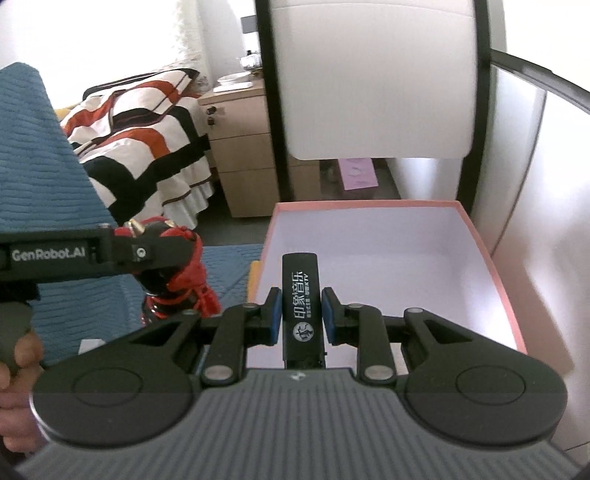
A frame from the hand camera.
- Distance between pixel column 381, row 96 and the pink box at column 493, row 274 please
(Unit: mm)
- roughly 286 mm
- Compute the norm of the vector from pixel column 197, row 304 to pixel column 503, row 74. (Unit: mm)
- roughly 475 mm
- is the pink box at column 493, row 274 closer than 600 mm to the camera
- yes
